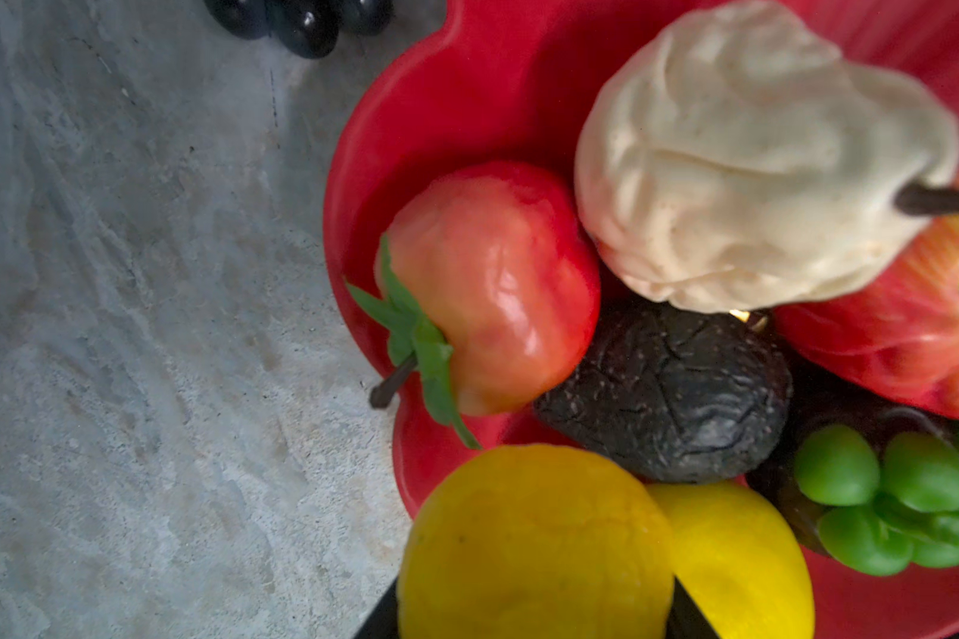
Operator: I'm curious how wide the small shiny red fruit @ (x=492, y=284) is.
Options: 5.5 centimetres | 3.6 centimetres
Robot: 5.5 centimetres
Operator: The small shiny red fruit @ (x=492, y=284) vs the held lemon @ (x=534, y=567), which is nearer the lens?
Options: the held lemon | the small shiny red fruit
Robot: the held lemon
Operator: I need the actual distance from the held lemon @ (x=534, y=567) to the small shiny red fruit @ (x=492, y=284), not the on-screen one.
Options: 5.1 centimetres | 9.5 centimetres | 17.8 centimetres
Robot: 5.1 centimetres
